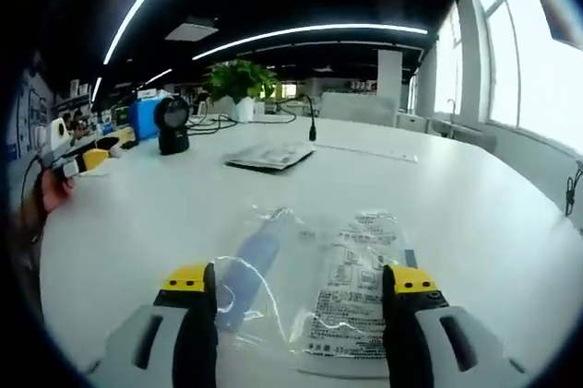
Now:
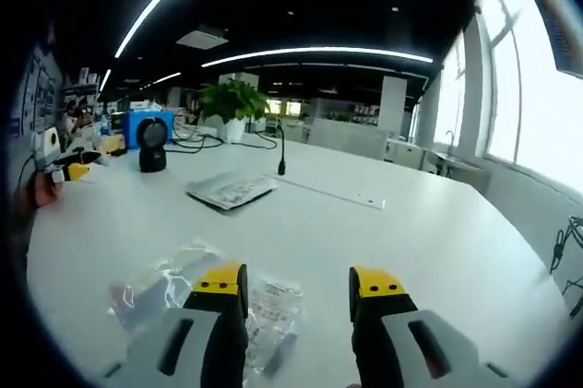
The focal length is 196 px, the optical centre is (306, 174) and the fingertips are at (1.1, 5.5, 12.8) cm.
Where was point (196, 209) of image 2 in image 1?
[244, 175]
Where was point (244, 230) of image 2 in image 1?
[307, 185]
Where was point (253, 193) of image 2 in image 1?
[299, 153]
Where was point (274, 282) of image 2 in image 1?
[363, 213]
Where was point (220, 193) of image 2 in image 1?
[266, 156]
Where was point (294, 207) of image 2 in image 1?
[342, 163]
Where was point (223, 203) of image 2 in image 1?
[275, 163]
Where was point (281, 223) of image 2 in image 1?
[338, 176]
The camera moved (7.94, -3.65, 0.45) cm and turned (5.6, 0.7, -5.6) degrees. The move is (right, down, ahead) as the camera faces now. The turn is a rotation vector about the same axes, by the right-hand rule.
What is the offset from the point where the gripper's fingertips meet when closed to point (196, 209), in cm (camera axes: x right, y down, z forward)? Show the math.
Same point in image 1: (244, 175)
Lens distortion: too large to triangulate
Depth ~ 27.1 cm
Right of the camera ~ -17.4 cm
Down from the camera ~ 5.6 cm
Offset = (right, down, depth) - fingertips = (-17.4, 5.6, 27.1) - (1.1, 5.5, 12.8) = (-18.5, 0.1, 14.3) cm
Between the fingers? no
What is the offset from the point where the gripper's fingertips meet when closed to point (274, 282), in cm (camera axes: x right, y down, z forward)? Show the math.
Same point in image 1: (363, 213)
Lens distortion: too large to triangulate
Depth ~ 16.7 cm
Right of the camera ~ -3.1 cm
Down from the camera ~ 10.5 cm
Offset = (right, down, depth) - fingertips = (-3.1, 10.5, 16.7) - (1.1, 5.5, 12.8) = (-4.2, 5.0, 3.9) cm
Between the fingers? no
